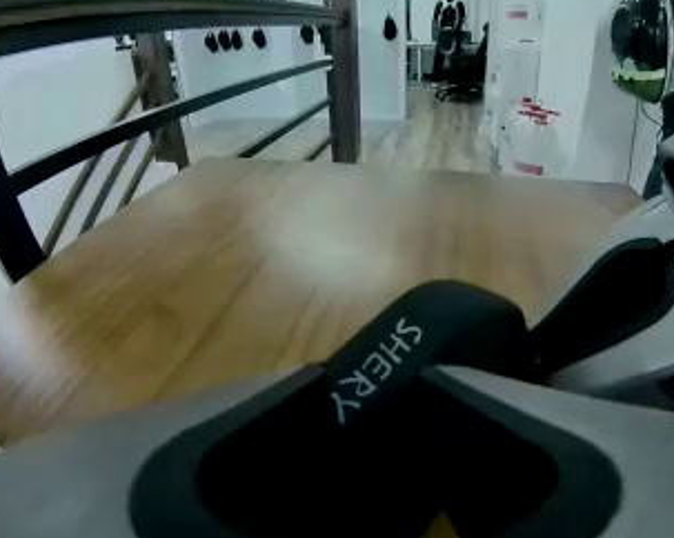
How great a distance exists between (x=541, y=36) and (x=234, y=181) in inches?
105.12

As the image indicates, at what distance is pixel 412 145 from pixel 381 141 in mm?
316

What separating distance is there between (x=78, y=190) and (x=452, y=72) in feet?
14.072

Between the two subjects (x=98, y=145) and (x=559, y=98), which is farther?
(x=559, y=98)

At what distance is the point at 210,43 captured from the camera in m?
3.219

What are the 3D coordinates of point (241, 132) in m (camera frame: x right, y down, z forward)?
(-1.041, -1.420, 3.313)

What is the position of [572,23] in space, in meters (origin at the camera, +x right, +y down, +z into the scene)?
(1.307, -1.321, 1.274)

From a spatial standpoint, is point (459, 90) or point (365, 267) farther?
point (459, 90)

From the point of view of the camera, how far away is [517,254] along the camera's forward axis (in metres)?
0.249

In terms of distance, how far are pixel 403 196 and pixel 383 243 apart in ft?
0.286

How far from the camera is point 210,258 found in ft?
0.912

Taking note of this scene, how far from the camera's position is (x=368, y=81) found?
3246mm

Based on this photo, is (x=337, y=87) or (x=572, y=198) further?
(x=337, y=87)

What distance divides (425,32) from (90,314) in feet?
15.083

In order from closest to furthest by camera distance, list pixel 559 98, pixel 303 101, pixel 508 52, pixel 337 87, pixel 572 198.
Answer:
1. pixel 572 198
2. pixel 337 87
3. pixel 559 98
4. pixel 508 52
5. pixel 303 101

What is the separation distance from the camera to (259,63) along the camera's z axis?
10.771 feet

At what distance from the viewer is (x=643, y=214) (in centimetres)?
12.7

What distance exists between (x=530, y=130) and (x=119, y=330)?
78.17 inches

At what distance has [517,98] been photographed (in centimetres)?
211.3

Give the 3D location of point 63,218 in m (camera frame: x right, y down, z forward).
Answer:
(-1.539, -0.218, 1.618)

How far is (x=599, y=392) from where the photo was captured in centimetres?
10.8

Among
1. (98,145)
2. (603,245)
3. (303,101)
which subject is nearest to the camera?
(603,245)

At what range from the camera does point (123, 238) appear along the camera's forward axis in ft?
1.022
